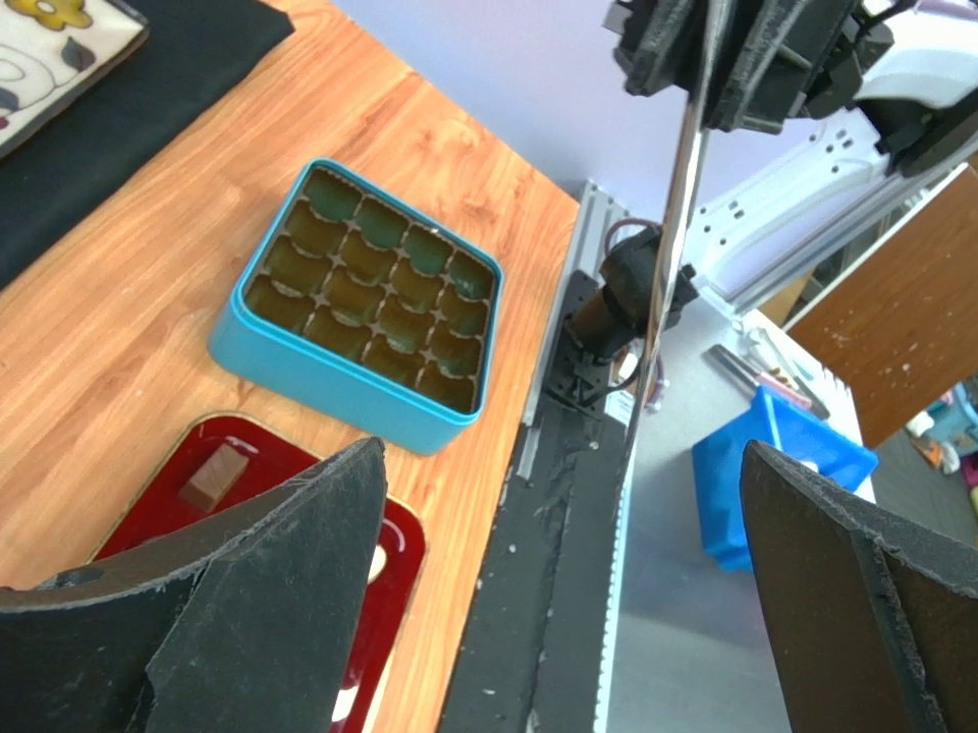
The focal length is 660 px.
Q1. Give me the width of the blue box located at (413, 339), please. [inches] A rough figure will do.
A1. 7

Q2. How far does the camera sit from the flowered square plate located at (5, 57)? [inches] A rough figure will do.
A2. 17

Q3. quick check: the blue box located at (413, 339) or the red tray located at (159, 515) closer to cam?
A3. red tray

